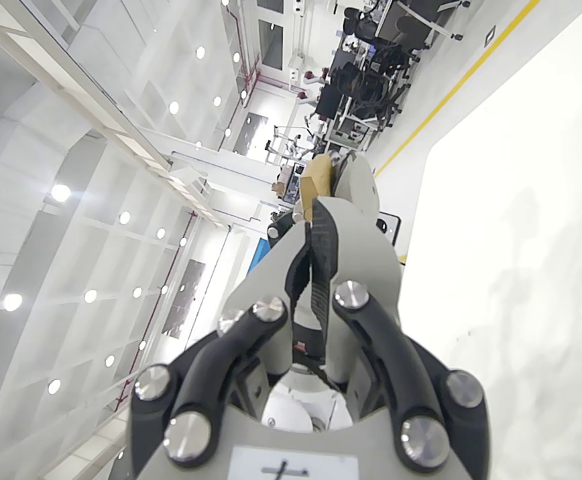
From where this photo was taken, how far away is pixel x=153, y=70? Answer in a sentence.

The scene depth at pixel x=153, y=70 is 5.03 meters.

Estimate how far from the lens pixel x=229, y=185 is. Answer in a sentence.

The scene depth at pixel x=229, y=185 is 5.97 meters.

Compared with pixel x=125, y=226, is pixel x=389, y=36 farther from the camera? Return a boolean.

False

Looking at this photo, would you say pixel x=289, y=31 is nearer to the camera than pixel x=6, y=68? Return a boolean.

False

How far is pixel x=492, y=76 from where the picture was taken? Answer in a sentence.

The estimated depth of pixel x=492, y=76 from the camera is 2.20 meters.

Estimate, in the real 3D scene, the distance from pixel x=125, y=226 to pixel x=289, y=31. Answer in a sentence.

The distance from pixel x=125, y=226 to pixel x=289, y=31 is 5.32 meters.

